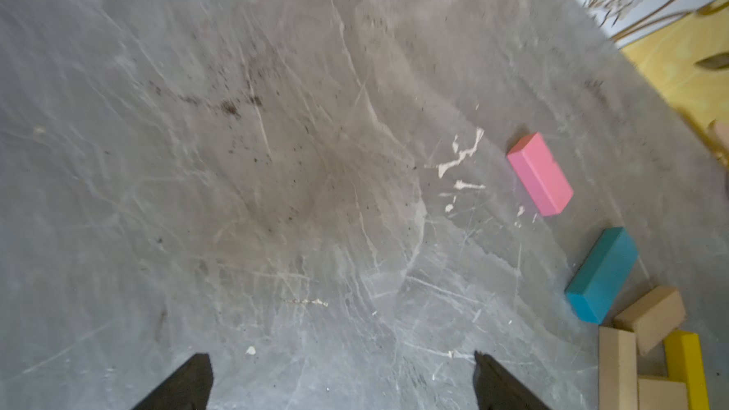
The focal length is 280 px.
To aim the TCP right at the pink block at (530,157), is that up or down in the image?
Up.
How far must I push the gripper forward so the fingertips line up with the pink block at (530,157)?
6.0 inches.
I need to line up with the blue block at (593,289). How far sideways?
8.4 inches to the right.
Depth reading at the blue block at (593,289)?
9.0 inches.
quick check: the pink block at (530,157) left or right of the tool tip
Right.
